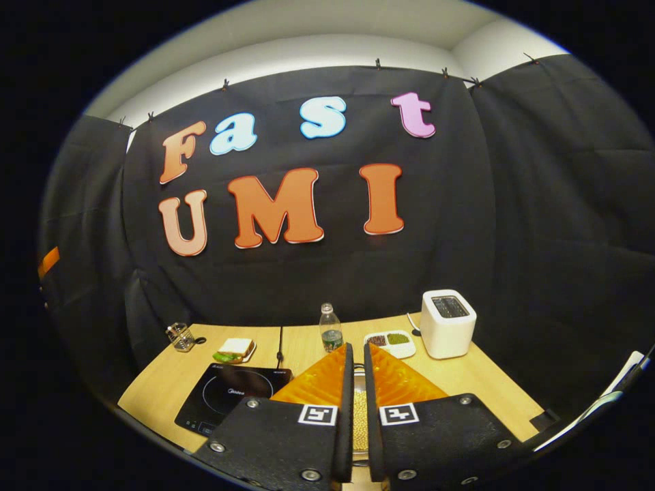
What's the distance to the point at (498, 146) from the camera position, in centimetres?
60.5
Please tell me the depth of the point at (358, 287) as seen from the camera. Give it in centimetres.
77.4
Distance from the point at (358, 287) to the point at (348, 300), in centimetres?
6.9
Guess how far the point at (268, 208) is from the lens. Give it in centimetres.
72.4
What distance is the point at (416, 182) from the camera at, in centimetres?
70.2
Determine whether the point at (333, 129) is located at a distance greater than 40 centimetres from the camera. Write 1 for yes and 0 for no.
1
